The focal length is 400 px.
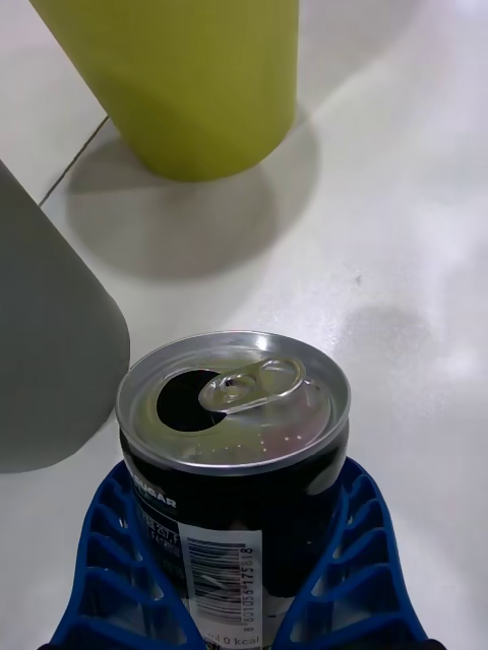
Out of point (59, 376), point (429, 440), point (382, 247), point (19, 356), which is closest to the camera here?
point (19, 356)

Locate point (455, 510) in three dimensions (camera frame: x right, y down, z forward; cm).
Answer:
(12.1, 10.4, 22.4)

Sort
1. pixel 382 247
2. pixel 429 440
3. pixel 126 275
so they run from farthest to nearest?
pixel 126 275 > pixel 382 247 > pixel 429 440

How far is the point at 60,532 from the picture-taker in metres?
0.26

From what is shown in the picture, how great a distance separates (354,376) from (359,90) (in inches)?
10.22

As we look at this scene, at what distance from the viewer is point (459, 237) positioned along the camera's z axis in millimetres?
285

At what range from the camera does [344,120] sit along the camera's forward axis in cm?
34.1

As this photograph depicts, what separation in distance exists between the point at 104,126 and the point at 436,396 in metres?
0.38

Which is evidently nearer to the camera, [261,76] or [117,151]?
[261,76]

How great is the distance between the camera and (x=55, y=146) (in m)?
0.39

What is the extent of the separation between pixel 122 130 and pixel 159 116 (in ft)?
0.18

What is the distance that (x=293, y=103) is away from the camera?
0.34m

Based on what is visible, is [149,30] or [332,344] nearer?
[149,30]

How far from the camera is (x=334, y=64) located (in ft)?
1.21

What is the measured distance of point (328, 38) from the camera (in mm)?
382

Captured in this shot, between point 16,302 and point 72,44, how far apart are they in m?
0.18

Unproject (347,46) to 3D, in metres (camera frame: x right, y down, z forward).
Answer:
(0.099, -0.266, 0.373)

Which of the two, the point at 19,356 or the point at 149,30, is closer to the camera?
the point at 19,356

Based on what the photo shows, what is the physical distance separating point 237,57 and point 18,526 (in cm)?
33.4

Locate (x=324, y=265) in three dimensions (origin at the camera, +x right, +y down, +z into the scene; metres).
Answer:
(0.061, -0.045, 0.294)

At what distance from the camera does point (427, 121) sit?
1.071 feet

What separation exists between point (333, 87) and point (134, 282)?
250 millimetres

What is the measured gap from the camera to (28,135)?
40.3 centimetres
